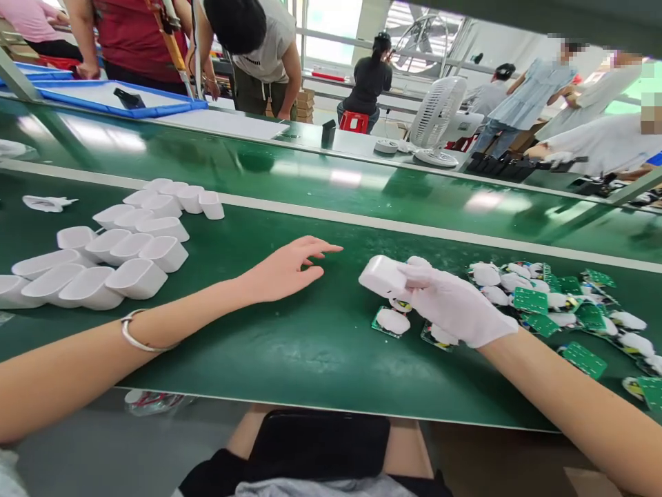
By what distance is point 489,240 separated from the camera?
45.3 cm

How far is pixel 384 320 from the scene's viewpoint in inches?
10.35

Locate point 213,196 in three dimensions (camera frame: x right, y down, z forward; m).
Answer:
(-0.193, -0.113, 0.371)

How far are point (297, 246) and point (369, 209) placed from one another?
0.284m

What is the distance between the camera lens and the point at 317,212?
420mm

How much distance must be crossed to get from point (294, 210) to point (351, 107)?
2869mm

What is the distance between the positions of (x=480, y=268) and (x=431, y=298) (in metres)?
0.171

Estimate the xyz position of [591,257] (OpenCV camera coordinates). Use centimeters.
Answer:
(55.9, 2.6, 43.2)

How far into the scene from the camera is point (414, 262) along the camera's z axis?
1.152ft

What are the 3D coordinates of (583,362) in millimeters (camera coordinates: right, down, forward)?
(311, 186, 248)

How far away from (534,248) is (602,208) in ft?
2.446

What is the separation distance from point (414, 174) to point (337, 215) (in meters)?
0.593

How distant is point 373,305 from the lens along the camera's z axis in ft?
0.967

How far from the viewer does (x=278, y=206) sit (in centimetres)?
41.0

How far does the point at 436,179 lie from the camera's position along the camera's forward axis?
33.03 inches

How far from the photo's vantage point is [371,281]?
0.221m

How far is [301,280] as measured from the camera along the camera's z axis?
0.243 meters
